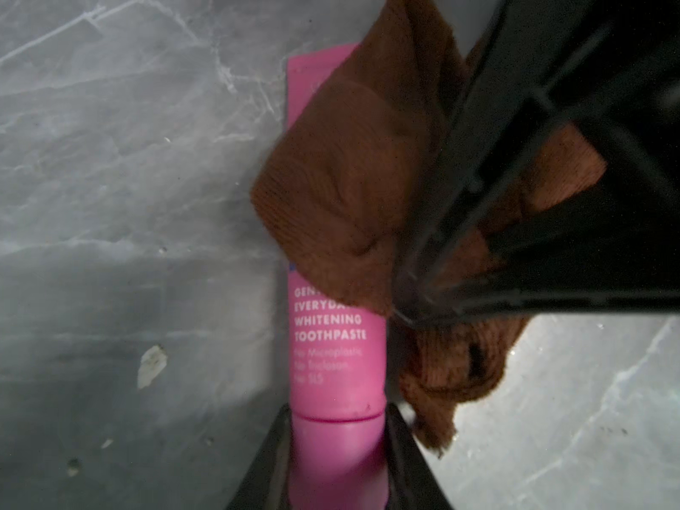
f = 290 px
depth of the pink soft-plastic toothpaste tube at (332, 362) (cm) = 8.2
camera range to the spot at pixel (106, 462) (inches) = 3.7
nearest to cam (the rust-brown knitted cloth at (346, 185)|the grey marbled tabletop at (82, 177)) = rust-brown knitted cloth
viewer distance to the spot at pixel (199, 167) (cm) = 11.3
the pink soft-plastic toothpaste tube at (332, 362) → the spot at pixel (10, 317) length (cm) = 11.4
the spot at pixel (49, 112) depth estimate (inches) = 4.5
